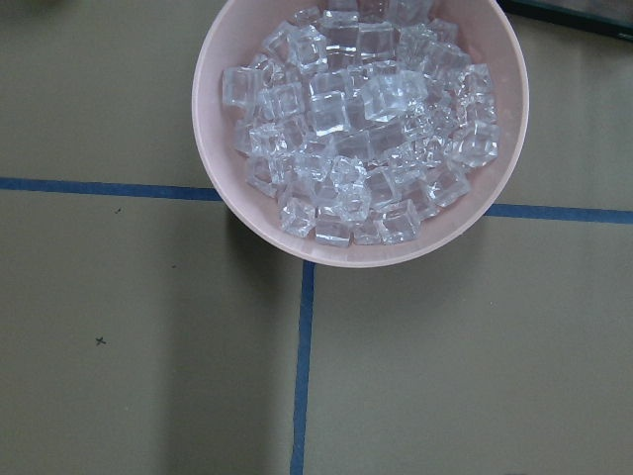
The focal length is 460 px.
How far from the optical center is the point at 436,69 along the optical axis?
12.06 inches

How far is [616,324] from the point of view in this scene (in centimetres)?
36.2

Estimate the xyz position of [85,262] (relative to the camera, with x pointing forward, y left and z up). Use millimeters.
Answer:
(378, 192, -22)

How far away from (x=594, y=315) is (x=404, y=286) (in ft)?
0.501

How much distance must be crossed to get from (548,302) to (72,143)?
41.0 cm

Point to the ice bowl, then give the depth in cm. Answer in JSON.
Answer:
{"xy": [209, 99], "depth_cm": 29.4}

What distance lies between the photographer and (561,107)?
14.51 inches

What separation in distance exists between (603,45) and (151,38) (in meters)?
0.371

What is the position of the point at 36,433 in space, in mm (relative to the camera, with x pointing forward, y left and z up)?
(375, 232, -163)

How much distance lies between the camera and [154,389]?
0.373 m

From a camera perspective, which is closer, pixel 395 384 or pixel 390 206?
pixel 390 206

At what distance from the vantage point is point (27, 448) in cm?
37.5

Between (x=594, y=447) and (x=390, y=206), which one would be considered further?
(x=594, y=447)

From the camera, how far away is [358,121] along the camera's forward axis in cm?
30.5

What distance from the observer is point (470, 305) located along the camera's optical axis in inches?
14.42

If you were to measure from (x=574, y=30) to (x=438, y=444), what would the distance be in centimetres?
35.2

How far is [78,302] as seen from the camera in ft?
1.238
